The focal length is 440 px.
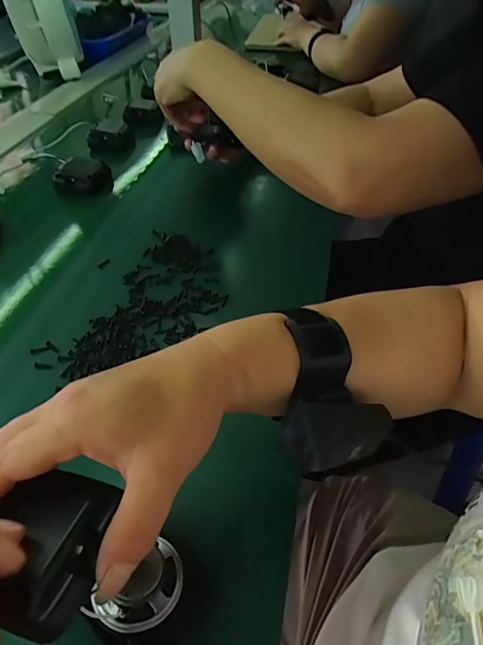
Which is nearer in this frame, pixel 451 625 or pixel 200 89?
pixel 451 625

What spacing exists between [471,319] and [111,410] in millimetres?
237

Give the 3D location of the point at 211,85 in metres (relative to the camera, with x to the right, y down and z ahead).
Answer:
(-0.031, -0.241, 0.454)

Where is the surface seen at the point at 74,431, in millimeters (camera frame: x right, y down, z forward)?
(-73, 47, 194)

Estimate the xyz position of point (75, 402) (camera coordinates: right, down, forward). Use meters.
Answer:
(-0.075, 0.036, 0.199)

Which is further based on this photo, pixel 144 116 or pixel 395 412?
pixel 144 116

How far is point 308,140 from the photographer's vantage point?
0.394m

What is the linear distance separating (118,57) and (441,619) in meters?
1.391

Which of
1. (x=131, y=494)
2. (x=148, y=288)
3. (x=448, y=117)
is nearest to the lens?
(x=131, y=494)

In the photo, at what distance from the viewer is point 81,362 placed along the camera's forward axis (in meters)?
0.408

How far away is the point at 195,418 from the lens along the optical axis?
8.20 inches

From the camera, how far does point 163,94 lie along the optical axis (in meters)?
0.528

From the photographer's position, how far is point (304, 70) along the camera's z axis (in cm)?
105.5

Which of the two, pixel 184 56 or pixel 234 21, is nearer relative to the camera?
pixel 184 56

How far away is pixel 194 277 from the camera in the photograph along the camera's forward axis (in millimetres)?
497

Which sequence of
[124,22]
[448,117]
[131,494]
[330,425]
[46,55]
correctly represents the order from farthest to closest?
1. [124,22]
2. [46,55]
3. [448,117]
4. [330,425]
5. [131,494]

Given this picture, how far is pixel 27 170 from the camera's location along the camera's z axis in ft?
2.528

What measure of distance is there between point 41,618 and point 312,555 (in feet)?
1.217

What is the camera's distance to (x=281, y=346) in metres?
0.241

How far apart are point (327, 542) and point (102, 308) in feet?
1.150

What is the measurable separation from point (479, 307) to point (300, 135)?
0.703 ft

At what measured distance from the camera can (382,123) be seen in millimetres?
361
